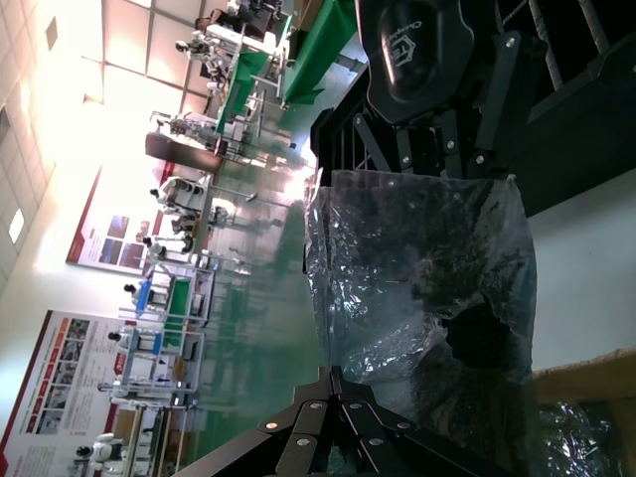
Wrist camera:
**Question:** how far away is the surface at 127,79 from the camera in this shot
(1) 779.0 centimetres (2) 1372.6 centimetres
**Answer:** (1) 779.0 centimetres

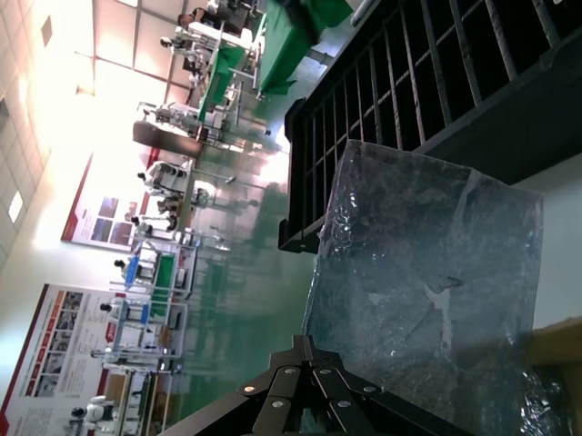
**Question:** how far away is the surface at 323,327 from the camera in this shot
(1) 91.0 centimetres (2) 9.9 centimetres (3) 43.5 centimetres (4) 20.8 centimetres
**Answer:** (4) 20.8 centimetres

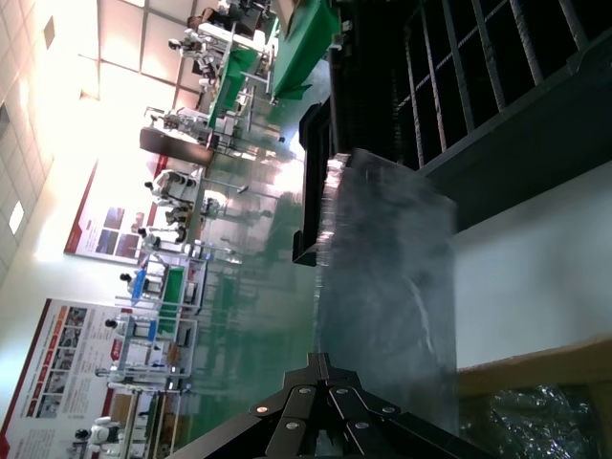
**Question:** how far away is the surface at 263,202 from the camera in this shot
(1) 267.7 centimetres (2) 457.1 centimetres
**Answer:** (2) 457.1 centimetres

